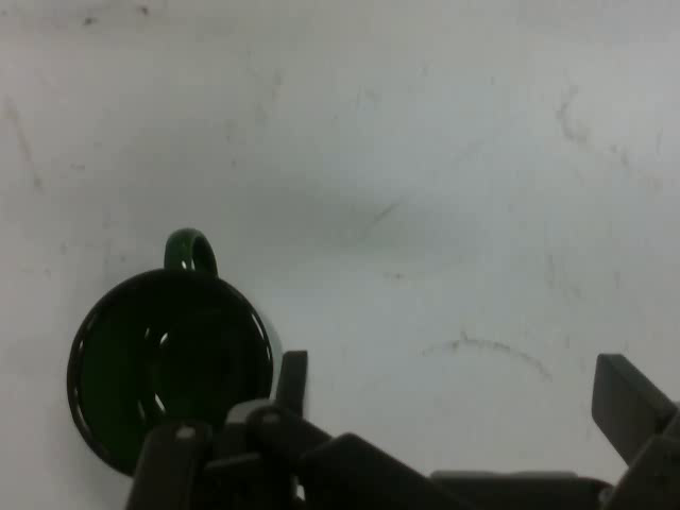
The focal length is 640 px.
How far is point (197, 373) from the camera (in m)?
0.348
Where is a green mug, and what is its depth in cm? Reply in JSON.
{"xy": [173, 345], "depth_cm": 35.0}
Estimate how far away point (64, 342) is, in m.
0.374
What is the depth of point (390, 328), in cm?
36.2
